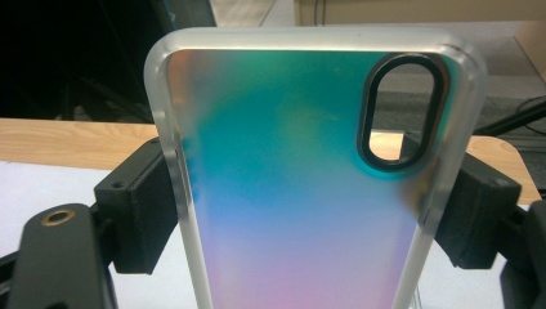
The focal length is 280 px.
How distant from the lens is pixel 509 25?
170.0 centimetres

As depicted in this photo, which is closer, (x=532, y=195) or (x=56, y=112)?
(x=532, y=195)

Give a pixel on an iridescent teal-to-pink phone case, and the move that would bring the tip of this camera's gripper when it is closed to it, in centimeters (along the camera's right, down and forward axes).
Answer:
(290,193), offset (-0.3, 0.5, -2.7)

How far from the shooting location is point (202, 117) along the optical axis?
7.6cm

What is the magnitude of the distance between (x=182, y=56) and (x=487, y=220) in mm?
89

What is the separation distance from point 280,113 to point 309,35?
0.067 ft

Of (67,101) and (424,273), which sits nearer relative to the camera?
(424,273)

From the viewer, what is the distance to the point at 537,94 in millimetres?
1290

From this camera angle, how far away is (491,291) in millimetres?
194

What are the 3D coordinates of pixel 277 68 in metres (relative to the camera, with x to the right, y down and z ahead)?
(0.001, -0.021, 0.069)

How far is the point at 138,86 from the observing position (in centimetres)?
132.9

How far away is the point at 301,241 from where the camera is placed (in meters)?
0.09

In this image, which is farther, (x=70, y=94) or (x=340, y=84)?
(x=70, y=94)

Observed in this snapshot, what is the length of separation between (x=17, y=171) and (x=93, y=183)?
4.77 inches

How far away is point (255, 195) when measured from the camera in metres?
0.09

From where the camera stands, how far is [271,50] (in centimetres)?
6.7

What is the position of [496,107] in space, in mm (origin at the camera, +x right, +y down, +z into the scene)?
(1027, -215, 1274)
